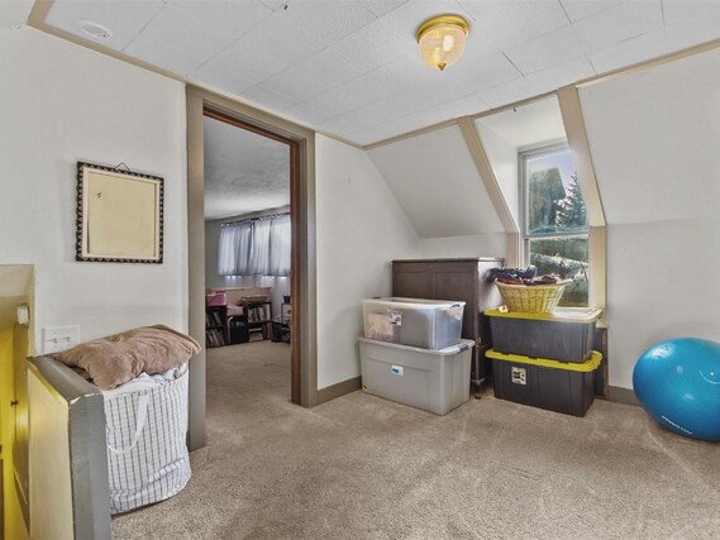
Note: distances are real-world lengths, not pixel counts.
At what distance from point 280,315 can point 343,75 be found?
191 inches

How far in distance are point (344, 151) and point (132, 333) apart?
2.23m

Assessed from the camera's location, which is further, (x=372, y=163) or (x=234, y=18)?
(x=372, y=163)

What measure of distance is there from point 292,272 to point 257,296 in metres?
3.73

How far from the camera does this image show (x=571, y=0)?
5.28 feet

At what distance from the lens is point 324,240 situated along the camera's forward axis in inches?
125

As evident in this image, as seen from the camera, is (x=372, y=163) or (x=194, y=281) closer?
(x=194, y=281)

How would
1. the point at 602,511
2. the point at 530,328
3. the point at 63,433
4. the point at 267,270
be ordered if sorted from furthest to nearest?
the point at 267,270 → the point at 530,328 → the point at 602,511 → the point at 63,433

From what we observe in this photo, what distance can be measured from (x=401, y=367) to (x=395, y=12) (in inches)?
93.3

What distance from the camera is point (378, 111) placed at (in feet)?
9.11

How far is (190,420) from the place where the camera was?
90.2 inches

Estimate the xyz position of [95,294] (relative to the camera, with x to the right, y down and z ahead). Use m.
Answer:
(-1.36, 0.12, 1.99)

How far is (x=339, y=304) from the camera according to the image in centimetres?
330

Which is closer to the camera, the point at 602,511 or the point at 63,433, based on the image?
the point at 63,433

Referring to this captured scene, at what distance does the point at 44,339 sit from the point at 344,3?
2.06 meters

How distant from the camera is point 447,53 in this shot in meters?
1.77

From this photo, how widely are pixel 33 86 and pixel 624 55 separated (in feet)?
9.89

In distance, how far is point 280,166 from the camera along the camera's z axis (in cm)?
436

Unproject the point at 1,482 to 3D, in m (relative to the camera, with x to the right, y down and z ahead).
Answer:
(-2.43, 1.45, 2.65)

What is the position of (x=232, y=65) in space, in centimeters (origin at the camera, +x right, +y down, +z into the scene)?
(-71, -115, 213)

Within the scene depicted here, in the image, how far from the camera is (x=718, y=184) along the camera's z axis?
238 cm

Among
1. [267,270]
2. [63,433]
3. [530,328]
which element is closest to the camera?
[63,433]

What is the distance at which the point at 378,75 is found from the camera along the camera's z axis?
7.37ft
